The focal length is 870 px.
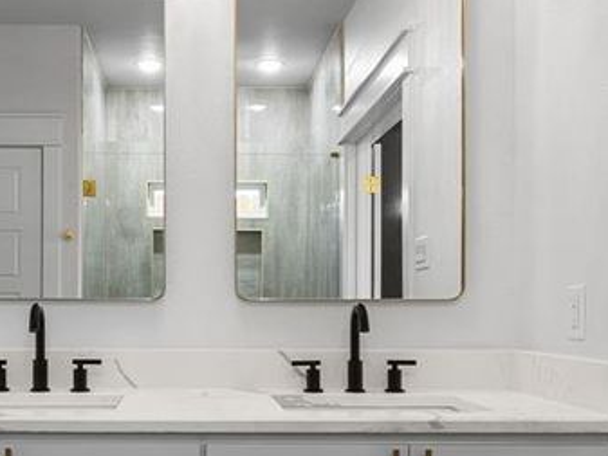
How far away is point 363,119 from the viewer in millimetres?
2265

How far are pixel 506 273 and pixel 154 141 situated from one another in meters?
0.97

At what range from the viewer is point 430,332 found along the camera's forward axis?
229cm

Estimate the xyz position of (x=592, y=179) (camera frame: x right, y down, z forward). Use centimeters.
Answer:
(60, -10, 193)

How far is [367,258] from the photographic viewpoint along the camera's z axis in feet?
7.39

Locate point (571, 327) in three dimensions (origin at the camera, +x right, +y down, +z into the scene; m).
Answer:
(0.59, 0.23, 2.01)

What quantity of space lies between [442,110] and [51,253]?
41.9 inches

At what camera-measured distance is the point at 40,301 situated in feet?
7.03

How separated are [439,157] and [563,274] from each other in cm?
44

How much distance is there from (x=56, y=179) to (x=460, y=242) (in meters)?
1.05

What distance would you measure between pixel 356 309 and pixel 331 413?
47 cm

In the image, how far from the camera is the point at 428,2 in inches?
91.9

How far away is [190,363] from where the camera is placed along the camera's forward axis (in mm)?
2179

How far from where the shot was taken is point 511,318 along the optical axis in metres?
2.31

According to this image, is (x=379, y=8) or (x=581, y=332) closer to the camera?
(x=581, y=332)

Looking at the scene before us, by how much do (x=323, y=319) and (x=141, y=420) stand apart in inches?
29.5

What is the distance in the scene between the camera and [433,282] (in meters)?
2.28

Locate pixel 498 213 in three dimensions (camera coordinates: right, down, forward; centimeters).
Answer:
(49, -3, 234)

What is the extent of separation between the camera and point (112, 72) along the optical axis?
2.20m
